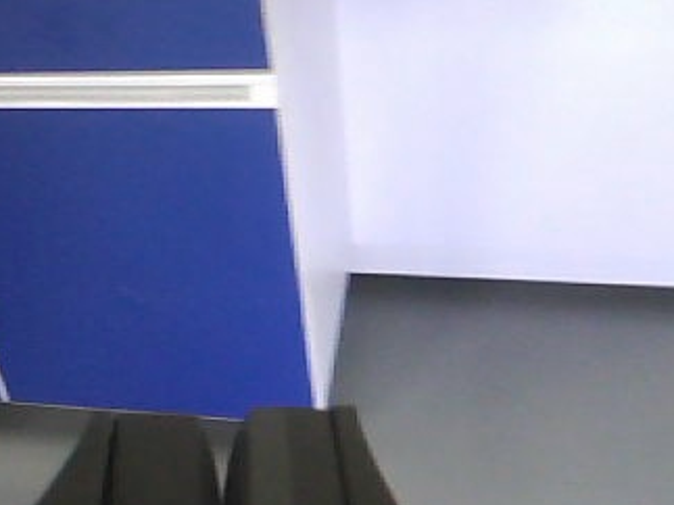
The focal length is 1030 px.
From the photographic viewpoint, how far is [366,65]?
1.243 m

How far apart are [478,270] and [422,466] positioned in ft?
1.074

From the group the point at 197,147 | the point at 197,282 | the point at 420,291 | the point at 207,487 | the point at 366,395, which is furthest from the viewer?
the point at 420,291

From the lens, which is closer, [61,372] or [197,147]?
[197,147]

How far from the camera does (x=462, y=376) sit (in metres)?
1.299

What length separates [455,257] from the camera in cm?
140.9

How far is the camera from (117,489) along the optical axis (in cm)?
10.0

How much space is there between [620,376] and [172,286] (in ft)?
1.840

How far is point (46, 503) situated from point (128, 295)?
1013mm

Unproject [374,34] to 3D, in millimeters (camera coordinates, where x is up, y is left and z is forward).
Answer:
(257, -44, 1215)

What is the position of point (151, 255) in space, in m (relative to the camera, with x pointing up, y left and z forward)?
(-0.003, 0.191, 1.047)

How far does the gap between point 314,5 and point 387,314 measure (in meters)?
0.488

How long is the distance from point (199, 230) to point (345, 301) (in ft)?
1.432

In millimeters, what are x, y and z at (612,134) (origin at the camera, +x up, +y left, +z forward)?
(140, -322, 1260)

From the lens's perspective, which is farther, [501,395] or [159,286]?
[501,395]

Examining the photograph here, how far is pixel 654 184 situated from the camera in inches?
51.11

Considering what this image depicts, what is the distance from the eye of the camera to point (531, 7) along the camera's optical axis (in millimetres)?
1174

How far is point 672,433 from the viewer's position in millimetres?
1211

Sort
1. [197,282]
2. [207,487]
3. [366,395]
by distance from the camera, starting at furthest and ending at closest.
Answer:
[366,395] → [197,282] → [207,487]

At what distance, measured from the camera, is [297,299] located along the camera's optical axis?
105.9 centimetres

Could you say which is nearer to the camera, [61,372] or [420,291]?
[61,372]

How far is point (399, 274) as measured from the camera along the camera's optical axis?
4.781ft

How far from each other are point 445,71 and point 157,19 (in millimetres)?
457
